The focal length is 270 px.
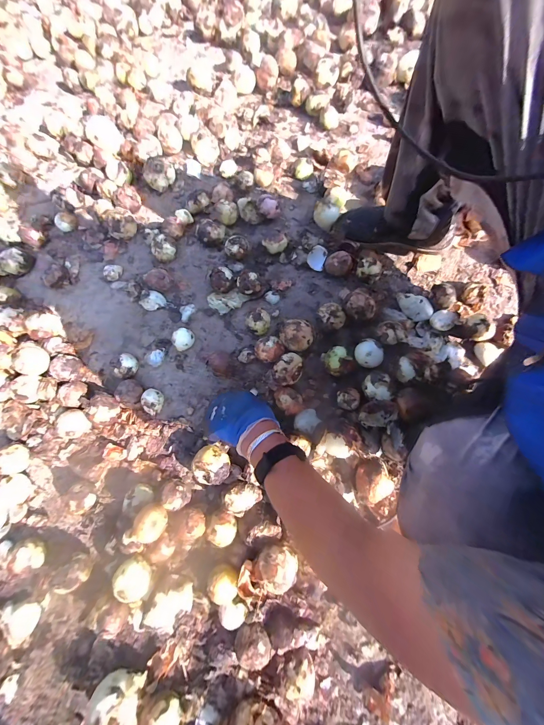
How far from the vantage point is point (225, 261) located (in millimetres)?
688

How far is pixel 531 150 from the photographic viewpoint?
26.8 cm

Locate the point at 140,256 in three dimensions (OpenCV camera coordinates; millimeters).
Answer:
(-343, -277, 707)

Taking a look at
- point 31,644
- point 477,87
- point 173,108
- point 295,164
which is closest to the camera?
point 477,87

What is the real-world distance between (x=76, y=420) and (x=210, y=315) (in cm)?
34.5

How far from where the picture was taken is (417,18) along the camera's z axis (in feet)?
2.776

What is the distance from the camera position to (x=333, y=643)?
0.438 metres

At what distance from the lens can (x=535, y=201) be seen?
28.1 cm

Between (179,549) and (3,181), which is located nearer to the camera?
(179,549)

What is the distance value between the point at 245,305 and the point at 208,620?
59.7cm

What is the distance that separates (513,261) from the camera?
0.953ft

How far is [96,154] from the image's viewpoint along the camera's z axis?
0.755 meters

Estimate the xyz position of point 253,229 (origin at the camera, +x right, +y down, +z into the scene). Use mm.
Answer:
(-48, -347, 711)

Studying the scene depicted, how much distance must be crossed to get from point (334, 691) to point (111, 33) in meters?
1.853

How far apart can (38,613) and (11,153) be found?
3.709ft

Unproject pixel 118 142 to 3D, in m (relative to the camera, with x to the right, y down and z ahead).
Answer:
(-0.439, -0.630, 0.777)

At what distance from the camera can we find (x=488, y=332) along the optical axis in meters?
0.547

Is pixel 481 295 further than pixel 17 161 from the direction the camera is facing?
No

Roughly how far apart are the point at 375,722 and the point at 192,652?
29.5 cm

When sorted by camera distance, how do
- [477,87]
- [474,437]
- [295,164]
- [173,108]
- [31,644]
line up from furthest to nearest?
[173,108] → [295,164] → [31,644] → [477,87] → [474,437]

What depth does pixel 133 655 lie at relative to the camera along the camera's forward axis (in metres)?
0.443

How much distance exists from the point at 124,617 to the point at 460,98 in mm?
827

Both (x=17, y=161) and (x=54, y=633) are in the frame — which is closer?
(x=54, y=633)
